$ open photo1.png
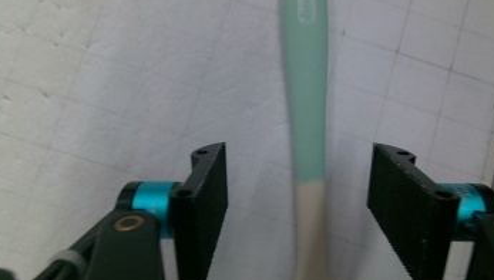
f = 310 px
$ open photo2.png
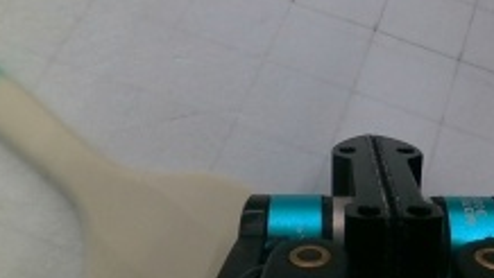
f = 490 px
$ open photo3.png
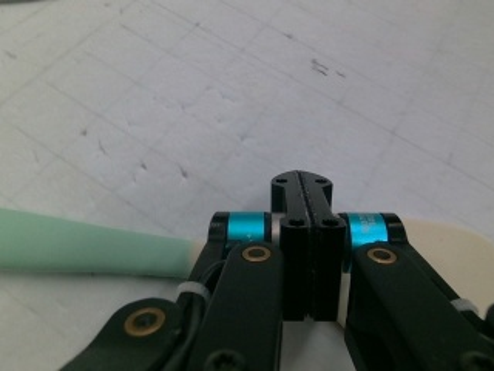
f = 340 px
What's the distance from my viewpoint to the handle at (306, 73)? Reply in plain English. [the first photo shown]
Measured from the camera, the handle at (306, 73) is 124 mm away.
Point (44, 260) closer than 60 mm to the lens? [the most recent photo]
no
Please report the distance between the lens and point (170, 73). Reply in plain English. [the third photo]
The range from the camera to point (170, 73) is 135 mm.
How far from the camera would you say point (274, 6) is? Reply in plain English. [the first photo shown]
Relative to the camera, point (274, 6) sits at a depth of 128 mm.
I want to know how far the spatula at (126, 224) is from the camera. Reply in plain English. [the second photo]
The spatula at (126, 224) lies at roughly 112 mm from the camera.
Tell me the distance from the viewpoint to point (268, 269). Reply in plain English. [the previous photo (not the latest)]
The distance between the lens and point (268, 269) is 66 mm.
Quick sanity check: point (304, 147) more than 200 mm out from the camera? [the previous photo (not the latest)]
no
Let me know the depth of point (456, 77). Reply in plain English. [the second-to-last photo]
The range from the camera to point (456, 77) is 121 mm.
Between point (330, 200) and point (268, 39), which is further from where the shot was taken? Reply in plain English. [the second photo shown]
Out of point (268, 39) and point (330, 200), the one further from the camera is point (268, 39).
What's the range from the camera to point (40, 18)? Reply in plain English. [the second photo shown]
The distance from the camera to point (40, 18) is 135 mm.
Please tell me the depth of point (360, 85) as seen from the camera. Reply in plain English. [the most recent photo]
Seen from the camera, point (360, 85) lies at a depth of 139 mm.
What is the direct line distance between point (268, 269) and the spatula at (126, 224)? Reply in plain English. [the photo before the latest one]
A string stretched from point (268, 269) to the spatula at (126, 224) would measure 54 mm.
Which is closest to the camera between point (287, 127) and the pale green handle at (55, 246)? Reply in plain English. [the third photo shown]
Looking at point (287, 127) and the pale green handle at (55, 246), the camera sits closer to the pale green handle at (55, 246).
